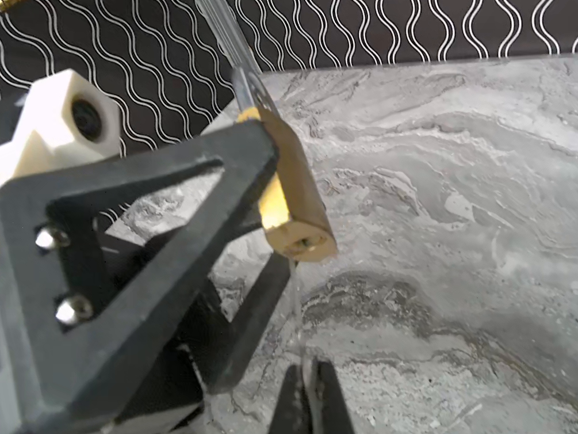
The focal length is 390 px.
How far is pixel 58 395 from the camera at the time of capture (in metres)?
0.09

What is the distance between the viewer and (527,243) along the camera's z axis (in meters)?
0.29

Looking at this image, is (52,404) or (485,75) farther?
(485,75)

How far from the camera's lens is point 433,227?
1.114 ft

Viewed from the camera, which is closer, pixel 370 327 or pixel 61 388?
pixel 61 388

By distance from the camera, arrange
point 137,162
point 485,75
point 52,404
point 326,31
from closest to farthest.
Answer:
point 52,404, point 137,162, point 485,75, point 326,31

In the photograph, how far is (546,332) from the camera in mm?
252

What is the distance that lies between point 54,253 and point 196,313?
6.4 cm

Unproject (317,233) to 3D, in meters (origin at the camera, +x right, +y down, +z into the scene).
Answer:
(0.009, 0.004, 0.120)

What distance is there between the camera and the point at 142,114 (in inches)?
26.06

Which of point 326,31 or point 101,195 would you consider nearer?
point 101,195

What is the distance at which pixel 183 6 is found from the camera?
676 millimetres

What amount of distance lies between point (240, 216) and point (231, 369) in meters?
0.07

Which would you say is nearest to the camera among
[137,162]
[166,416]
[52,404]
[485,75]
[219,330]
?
[52,404]

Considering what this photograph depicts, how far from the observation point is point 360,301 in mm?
328

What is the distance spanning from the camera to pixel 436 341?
281 mm

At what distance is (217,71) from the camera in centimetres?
75.2

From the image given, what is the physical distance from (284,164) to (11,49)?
1.895ft

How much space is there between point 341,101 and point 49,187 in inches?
18.70

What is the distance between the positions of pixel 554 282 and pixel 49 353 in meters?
0.30

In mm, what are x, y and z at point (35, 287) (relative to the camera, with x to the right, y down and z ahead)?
(-62, 15, 101)

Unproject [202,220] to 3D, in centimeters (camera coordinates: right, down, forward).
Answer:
(-2.3, 0.0, 10.5)

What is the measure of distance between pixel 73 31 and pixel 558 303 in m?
0.66
